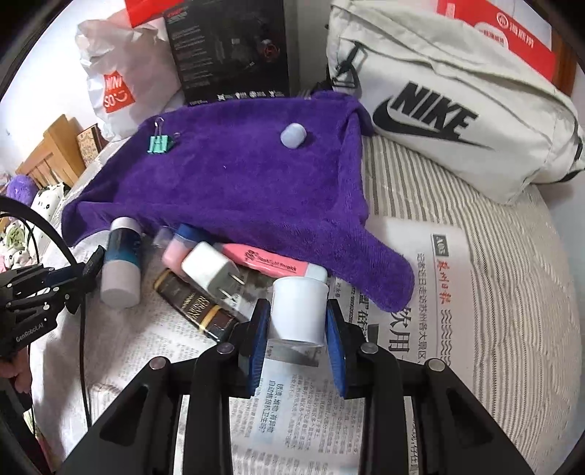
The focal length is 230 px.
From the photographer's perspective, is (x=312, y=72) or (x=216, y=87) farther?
(x=312, y=72)

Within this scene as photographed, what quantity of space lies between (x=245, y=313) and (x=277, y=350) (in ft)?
0.11

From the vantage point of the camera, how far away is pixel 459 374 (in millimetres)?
108

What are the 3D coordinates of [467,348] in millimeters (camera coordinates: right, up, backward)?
(122, -72, -116)

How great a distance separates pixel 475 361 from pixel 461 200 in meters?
0.17

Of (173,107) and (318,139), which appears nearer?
(318,139)

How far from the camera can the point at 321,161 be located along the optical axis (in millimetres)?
218

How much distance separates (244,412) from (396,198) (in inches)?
8.43

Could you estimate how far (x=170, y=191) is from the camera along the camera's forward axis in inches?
8.33

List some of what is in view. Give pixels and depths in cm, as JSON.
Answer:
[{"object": "pink highlighter", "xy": [271, 265], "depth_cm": 15.3}, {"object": "dark brown tube", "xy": [194, 305], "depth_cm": 14.1}, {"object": "white jar", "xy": [298, 309], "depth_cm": 10.6}, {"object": "Nike bag", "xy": [457, 106], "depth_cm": 14.8}, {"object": "pink bottle", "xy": [176, 252], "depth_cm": 14.0}, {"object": "white charger plug", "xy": [210, 267], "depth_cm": 13.8}]

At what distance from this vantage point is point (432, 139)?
196 millimetres

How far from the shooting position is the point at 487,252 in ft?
0.52

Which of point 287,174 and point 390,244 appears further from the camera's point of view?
point 287,174

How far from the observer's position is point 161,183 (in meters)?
0.22

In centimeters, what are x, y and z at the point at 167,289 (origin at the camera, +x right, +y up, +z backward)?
(-9.8, -3.1, -14.7)

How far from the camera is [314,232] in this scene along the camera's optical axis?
0.14 metres

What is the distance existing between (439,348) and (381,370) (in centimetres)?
9.5

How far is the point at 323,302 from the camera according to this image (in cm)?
11.2
